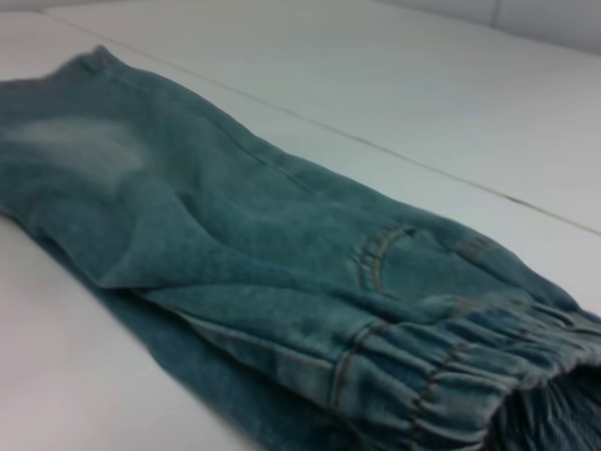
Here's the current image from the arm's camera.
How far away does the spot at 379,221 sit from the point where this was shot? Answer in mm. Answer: 298 mm
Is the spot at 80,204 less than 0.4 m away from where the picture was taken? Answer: yes
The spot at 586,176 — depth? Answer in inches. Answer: 18.0 in
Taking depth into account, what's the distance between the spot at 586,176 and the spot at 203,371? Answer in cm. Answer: 36.1 cm
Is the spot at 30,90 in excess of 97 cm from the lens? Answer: no
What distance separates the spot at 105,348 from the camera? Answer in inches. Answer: 9.5 in
